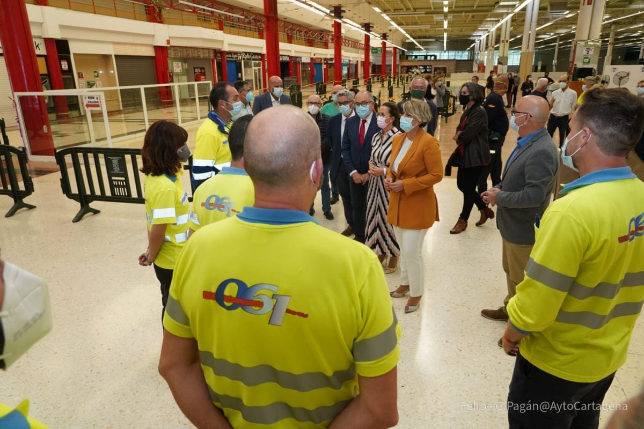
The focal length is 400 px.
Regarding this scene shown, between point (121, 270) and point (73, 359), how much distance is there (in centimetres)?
140

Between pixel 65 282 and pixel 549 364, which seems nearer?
pixel 549 364

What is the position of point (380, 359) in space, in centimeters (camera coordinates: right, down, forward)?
(15, 37, 101)

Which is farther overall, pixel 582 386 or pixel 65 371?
pixel 65 371

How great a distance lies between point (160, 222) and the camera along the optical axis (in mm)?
2375

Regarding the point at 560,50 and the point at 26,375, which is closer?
the point at 26,375

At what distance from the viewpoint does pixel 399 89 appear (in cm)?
2945

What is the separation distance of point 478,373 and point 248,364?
211 cm

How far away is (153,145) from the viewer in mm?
2398

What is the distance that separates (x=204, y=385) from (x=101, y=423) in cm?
160

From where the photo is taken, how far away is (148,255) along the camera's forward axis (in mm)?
2469

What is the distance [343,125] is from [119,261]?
298cm

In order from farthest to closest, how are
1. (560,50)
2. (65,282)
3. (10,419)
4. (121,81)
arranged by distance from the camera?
(560,50) > (121,81) > (65,282) > (10,419)

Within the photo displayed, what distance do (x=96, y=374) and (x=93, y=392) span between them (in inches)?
7.2

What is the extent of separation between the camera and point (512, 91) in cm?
1734

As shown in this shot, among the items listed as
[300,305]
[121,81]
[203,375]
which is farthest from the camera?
[121,81]

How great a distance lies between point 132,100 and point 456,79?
2665 cm

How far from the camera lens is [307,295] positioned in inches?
37.8

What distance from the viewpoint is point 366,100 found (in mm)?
4113

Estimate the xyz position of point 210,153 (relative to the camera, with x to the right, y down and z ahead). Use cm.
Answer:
(-92, -50, 327)

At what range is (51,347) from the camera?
2.96m

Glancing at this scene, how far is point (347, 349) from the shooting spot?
40.6 inches

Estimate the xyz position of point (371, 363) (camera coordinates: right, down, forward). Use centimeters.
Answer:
(13, 38, 101)
